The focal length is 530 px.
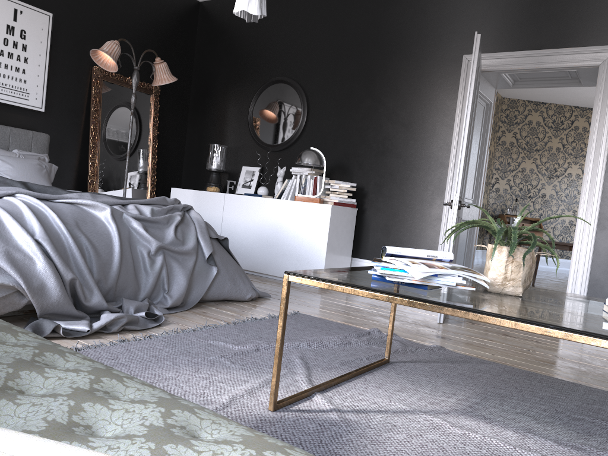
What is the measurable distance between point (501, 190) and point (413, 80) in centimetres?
761

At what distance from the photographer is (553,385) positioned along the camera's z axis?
9.51 ft

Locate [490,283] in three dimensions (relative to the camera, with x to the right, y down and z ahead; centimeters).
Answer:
(75, 18, 213)

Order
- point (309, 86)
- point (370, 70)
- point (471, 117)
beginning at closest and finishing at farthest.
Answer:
1. point (471, 117)
2. point (370, 70)
3. point (309, 86)

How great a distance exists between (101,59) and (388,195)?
3407 mm

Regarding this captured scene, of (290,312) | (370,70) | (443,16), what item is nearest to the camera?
(290,312)

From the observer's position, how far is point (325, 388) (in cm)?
240

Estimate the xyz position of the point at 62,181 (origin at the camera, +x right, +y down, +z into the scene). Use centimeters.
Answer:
(-277, -65, 605)

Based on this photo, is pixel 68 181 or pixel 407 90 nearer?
pixel 407 90

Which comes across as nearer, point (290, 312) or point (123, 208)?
point (123, 208)

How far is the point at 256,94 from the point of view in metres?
6.72

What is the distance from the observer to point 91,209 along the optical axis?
3535 mm

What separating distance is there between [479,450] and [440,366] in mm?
1087

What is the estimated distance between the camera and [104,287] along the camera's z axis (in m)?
3.29

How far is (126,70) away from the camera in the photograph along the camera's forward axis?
6555 millimetres

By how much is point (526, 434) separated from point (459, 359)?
3.56 feet

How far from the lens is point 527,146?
484 inches

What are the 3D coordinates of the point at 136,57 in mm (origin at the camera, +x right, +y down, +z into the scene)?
(-2114, -2292, 6658)

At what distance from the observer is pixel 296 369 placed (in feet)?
8.69

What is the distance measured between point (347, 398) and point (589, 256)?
3.32 m

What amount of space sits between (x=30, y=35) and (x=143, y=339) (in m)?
4.24

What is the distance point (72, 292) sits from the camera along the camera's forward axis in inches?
121

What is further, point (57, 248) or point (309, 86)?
point (309, 86)
